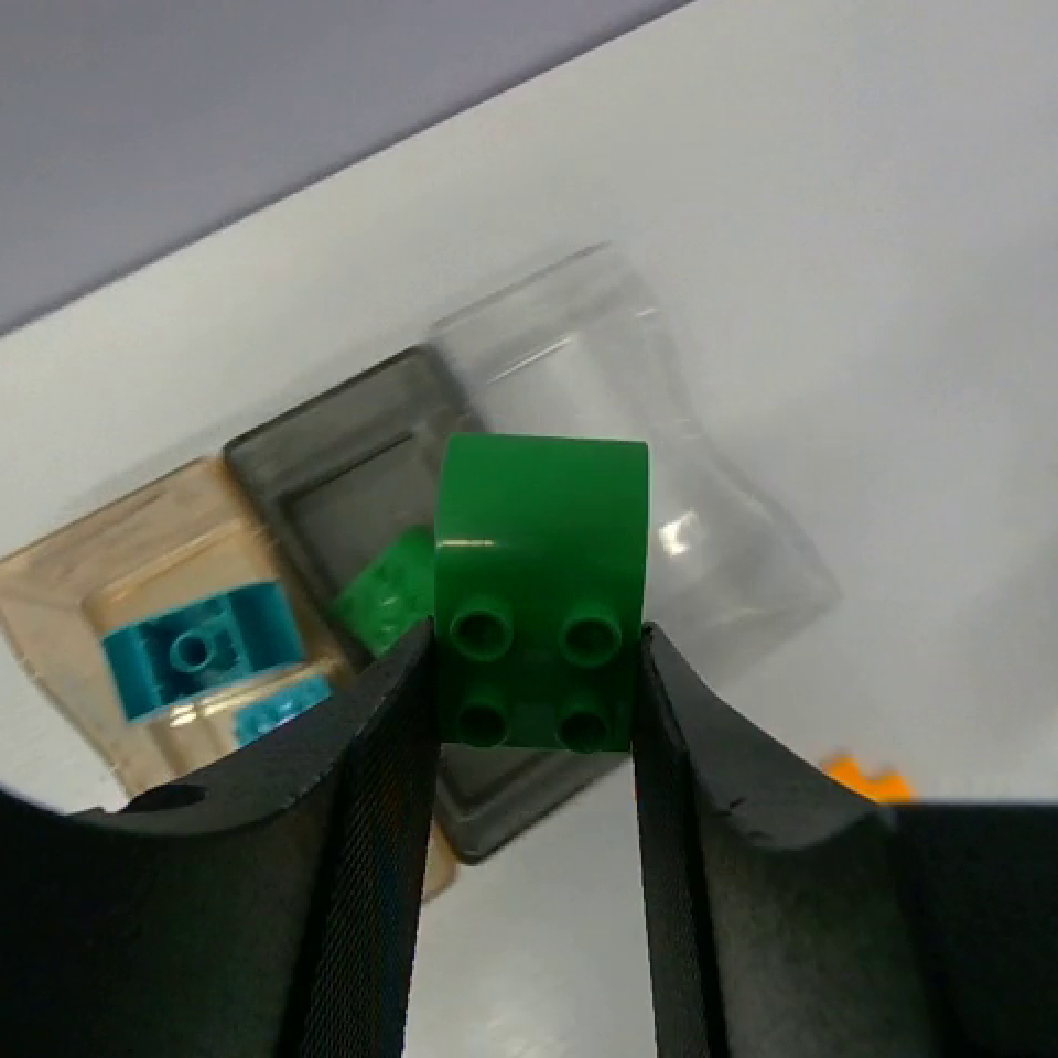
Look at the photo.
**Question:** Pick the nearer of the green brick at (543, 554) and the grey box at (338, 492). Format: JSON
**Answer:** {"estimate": "green brick"}

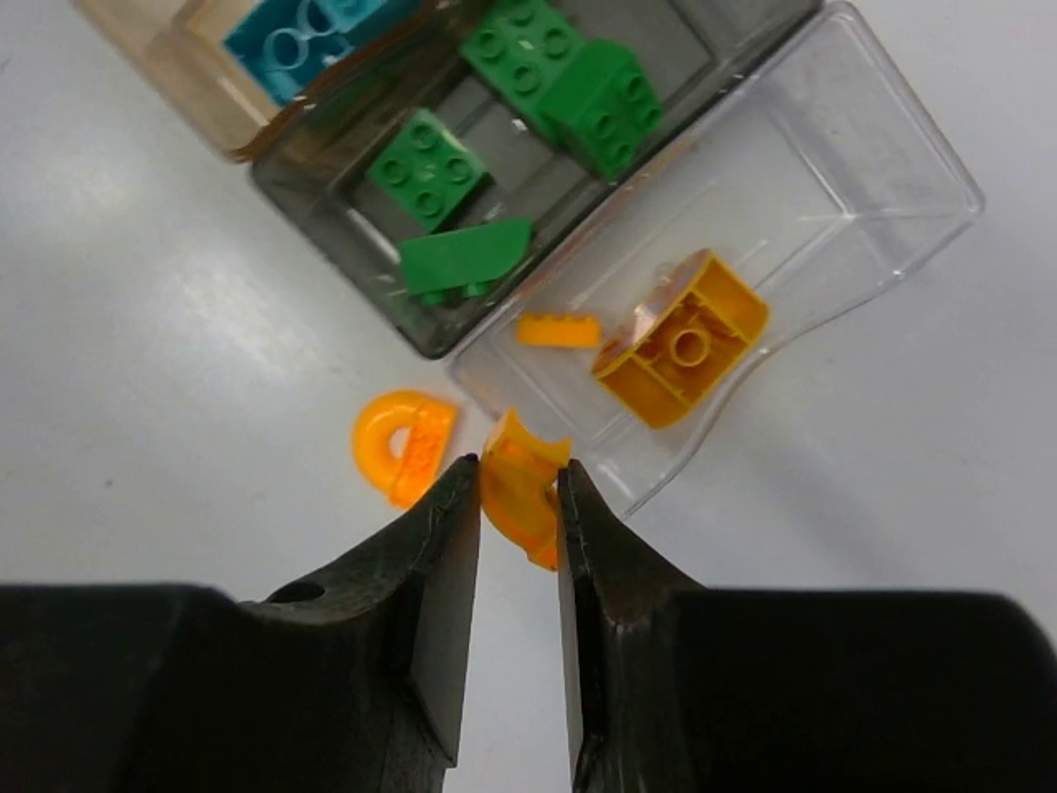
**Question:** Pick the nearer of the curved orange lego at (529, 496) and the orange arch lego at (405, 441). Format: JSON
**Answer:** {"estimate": "curved orange lego"}

